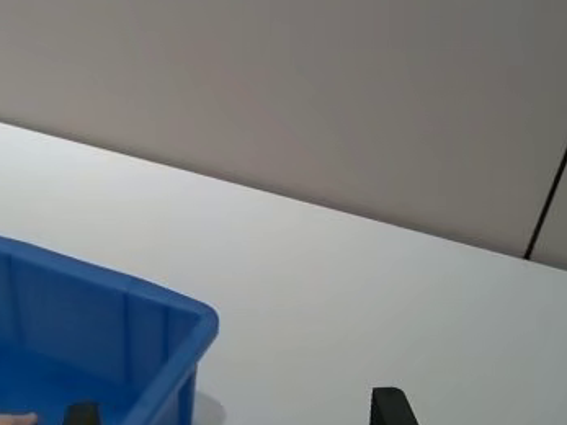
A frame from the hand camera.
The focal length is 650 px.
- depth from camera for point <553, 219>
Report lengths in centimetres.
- 52.5 centimetres
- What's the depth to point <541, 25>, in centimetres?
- 46.4 centimetres
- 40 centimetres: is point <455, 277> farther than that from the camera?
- Yes
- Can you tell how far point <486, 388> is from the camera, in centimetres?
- 40.3 centimetres
